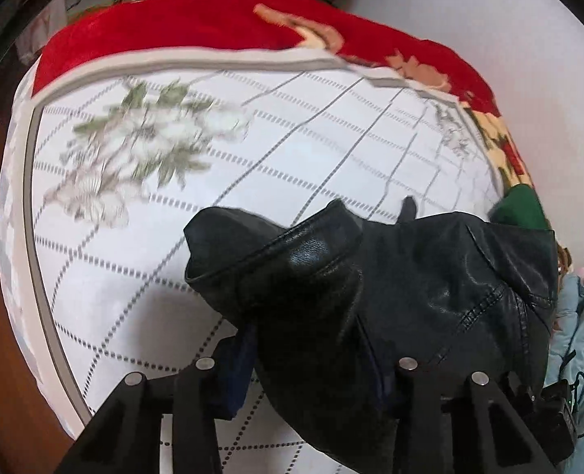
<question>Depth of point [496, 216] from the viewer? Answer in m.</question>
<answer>0.380 metres</answer>
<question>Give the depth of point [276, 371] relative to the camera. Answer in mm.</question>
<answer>104 millimetres</answer>
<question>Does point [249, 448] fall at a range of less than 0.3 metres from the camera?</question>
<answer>yes</answer>
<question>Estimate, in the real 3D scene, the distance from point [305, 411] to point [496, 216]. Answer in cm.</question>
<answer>51.6 centimetres</answer>
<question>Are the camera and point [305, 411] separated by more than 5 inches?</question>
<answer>no</answer>
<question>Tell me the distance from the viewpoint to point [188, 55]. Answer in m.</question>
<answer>0.213 metres</answer>
